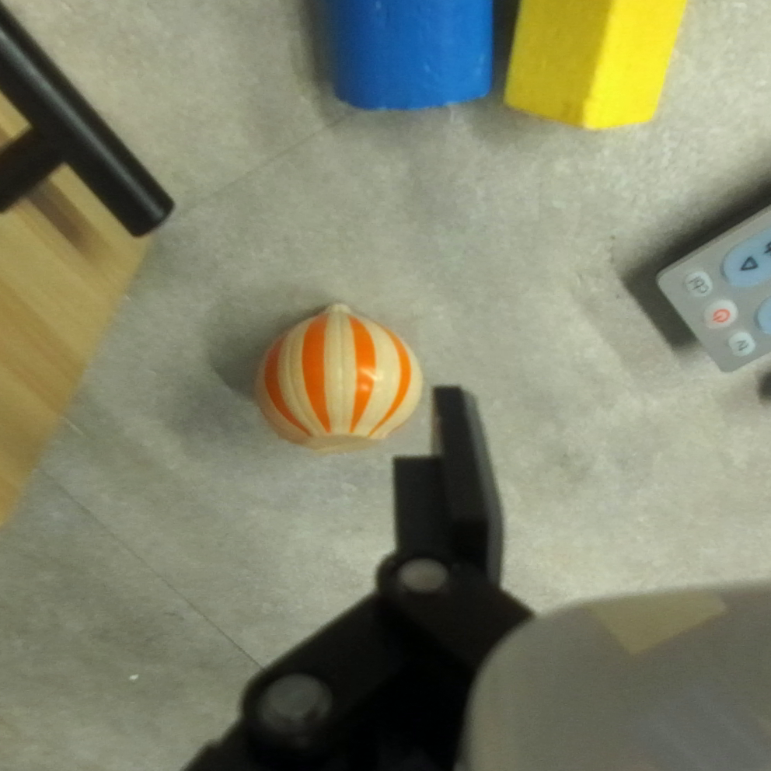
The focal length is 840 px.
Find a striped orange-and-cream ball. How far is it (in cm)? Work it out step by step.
Pixel: (337, 385)
Opposite edges: (283, 438), (391, 331)
Size in the image = √((391 − 283)² + (438 − 331)²) = 152 px
Physical size ≈ 4.9 cm
Distance from the camera = focal length × physical size / size in the image = 840 × 4.9 / 152 = 27.1 cm
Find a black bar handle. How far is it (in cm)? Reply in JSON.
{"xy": [46, 109], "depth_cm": 17.0}
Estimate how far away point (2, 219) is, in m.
0.185
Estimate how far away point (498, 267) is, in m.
0.282
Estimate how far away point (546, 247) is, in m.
0.277
